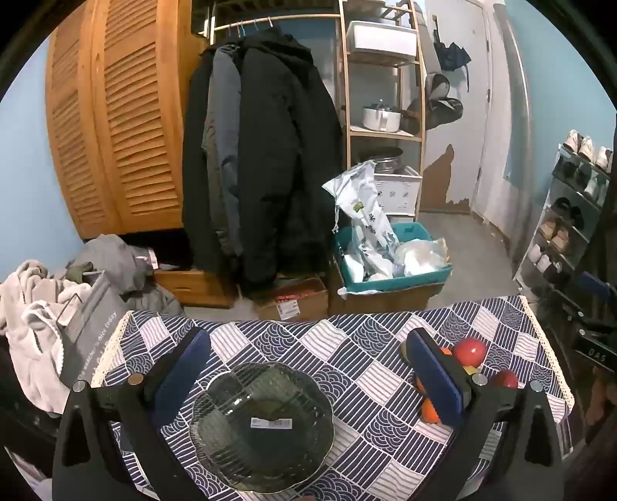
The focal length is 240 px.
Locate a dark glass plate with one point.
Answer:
(262, 428)

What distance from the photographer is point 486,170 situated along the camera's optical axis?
1400 mm

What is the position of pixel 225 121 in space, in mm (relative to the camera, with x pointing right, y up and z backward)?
(-208, 350, -501)

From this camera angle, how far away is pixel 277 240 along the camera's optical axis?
0.712 m

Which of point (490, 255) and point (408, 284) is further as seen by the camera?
point (490, 255)

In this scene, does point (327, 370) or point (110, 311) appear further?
point (110, 311)

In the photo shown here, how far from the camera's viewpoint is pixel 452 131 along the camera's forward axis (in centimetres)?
130.4

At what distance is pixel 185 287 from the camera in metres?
0.919

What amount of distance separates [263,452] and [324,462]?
0.104m

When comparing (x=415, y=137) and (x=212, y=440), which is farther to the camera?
(x=415, y=137)

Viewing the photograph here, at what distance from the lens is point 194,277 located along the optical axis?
886 mm

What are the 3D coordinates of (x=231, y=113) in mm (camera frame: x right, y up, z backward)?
(-193, 372, -496)

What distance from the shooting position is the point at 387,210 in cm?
85.1

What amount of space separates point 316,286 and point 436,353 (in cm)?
81.4

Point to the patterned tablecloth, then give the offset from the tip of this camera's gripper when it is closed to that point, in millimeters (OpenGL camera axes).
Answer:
(370,332), offset (135, -117, -341)

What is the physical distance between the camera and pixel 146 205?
689mm

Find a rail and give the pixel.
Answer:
(295,16)

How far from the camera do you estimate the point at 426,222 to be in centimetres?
159.7

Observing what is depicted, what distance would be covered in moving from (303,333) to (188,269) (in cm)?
65.7

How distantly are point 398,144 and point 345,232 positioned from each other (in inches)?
22.90
